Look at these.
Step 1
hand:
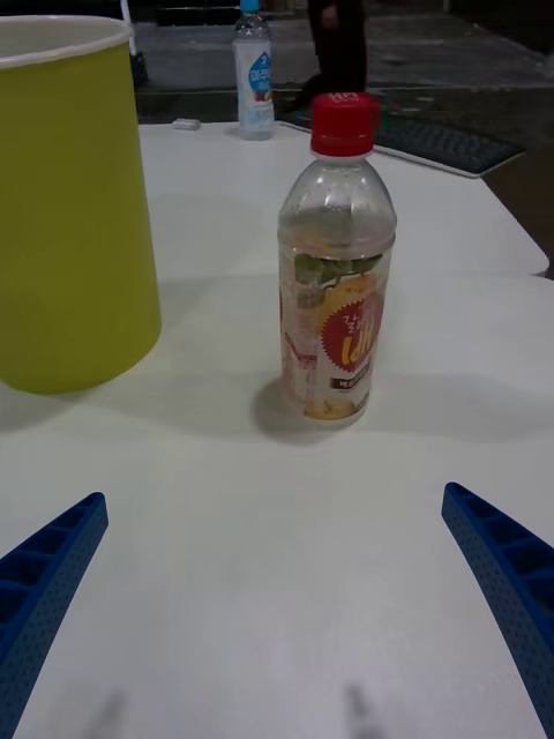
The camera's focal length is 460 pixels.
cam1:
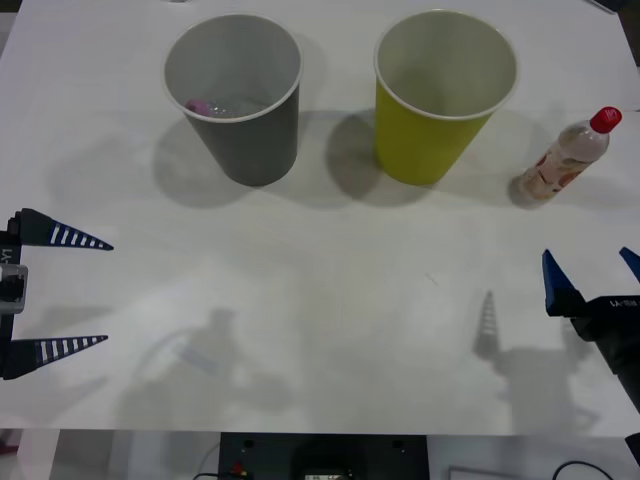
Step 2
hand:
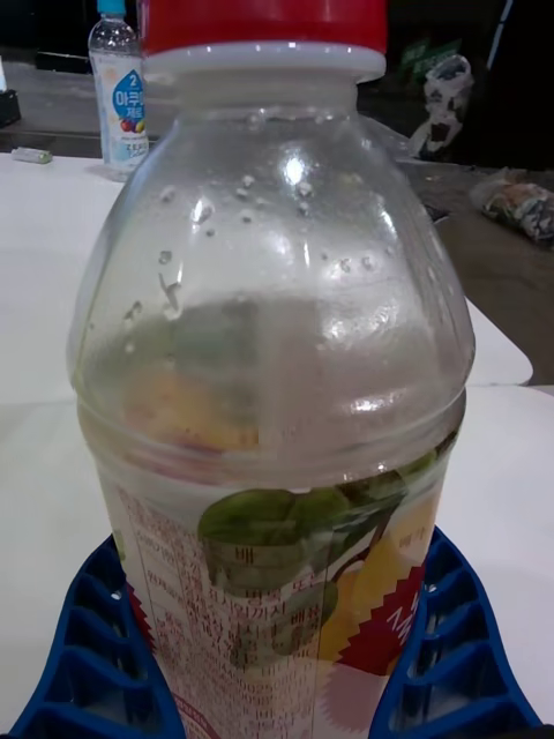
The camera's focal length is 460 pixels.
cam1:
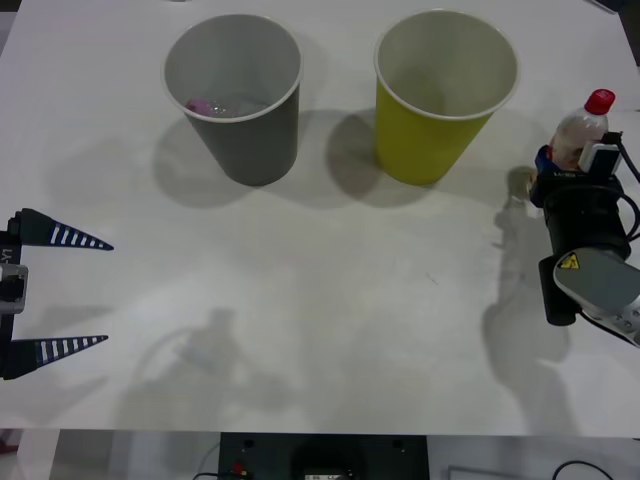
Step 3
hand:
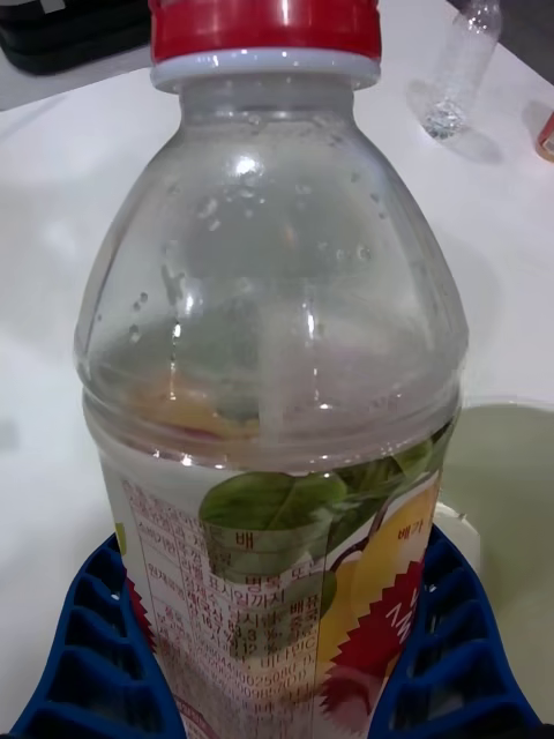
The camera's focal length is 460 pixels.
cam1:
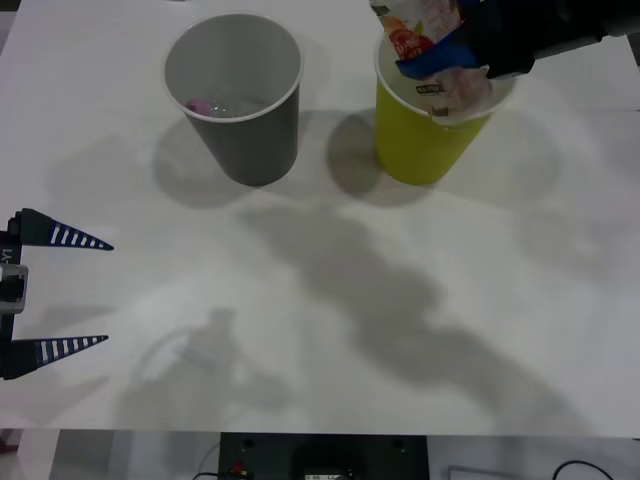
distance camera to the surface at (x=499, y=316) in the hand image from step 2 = 2.038 m
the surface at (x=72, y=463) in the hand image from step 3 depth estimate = 0.501 m
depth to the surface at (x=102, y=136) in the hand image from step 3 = 0.731 m
